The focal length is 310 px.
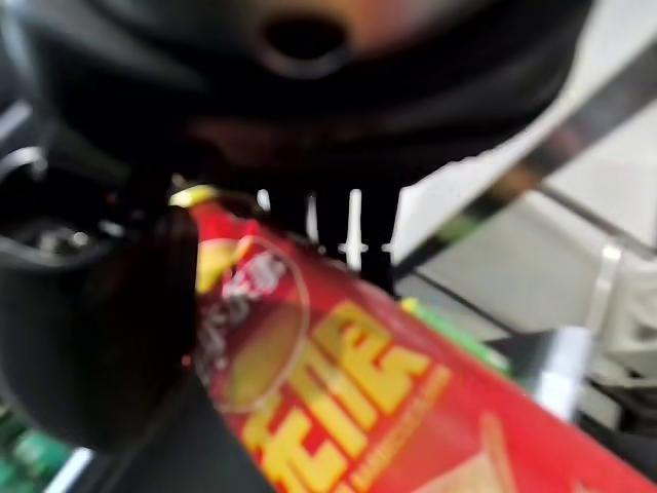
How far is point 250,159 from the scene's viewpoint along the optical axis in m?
0.061

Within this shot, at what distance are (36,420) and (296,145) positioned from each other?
7.4cm

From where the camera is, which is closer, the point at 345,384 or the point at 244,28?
the point at 244,28

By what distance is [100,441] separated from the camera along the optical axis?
6.6 cm

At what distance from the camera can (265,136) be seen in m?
0.058

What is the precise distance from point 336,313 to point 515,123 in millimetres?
53

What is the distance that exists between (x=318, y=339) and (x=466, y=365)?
0.031 m

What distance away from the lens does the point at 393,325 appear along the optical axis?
2.71 inches

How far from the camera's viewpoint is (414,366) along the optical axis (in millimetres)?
64

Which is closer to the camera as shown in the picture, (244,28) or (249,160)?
(244,28)

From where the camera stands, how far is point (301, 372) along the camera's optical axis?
0.068 m

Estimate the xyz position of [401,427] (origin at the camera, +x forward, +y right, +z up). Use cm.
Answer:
(6.0, 1.4, -3.3)

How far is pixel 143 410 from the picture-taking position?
2.76 inches

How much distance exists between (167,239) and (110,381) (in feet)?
0.096

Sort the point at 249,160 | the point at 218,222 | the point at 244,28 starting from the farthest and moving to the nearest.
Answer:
the point at 218,222 → the point at 249,160 → the point at 244,28

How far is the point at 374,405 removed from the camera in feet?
0.207

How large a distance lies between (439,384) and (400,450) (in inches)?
0.57

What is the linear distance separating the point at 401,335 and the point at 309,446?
0.030m

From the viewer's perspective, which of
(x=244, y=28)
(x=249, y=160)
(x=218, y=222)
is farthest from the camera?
(x=218, y=222)

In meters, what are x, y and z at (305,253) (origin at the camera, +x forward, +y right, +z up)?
(0.080, -0.006, 0.001)

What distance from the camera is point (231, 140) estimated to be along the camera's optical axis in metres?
0.056

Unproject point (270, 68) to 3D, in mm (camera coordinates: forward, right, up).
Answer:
(47, -9, 29)

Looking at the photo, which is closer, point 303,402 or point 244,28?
point 244,28
